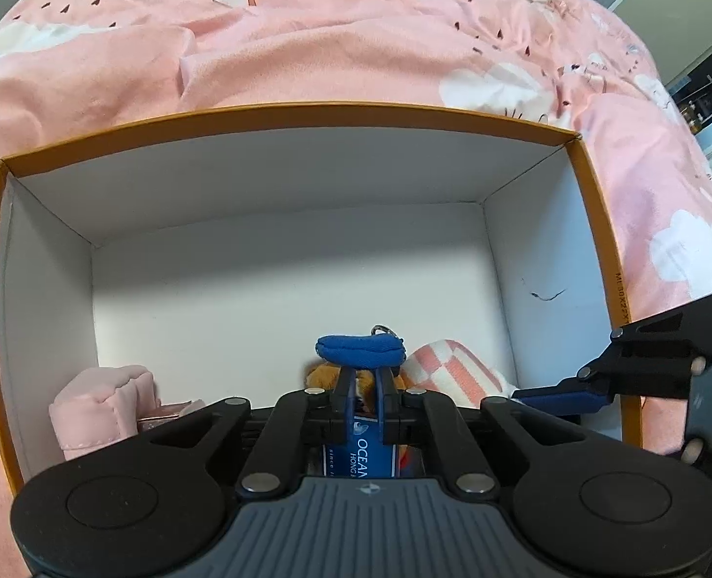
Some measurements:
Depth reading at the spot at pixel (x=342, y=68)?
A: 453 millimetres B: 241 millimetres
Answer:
B
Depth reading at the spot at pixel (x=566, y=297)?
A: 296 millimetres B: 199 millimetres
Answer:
B
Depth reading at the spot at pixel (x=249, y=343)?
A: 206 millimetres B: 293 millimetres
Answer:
A
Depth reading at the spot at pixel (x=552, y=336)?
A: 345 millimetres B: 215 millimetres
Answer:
B
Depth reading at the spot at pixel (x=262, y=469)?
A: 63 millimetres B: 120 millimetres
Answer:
A
